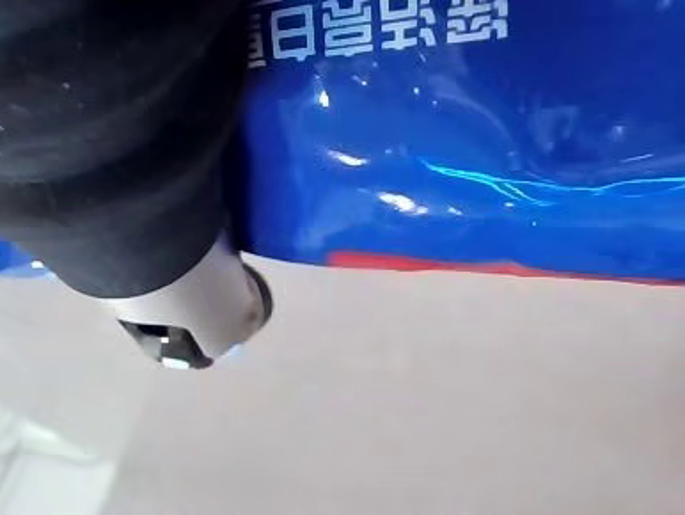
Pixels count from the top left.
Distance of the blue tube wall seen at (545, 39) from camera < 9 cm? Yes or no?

yes

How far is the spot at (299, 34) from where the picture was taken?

about 6.7 cm

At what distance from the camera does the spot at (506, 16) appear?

about 6.0 cm

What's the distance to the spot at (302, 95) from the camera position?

about 7.1 cm

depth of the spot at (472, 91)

about 6.4 cm

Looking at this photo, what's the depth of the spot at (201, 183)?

about 6.8 cm

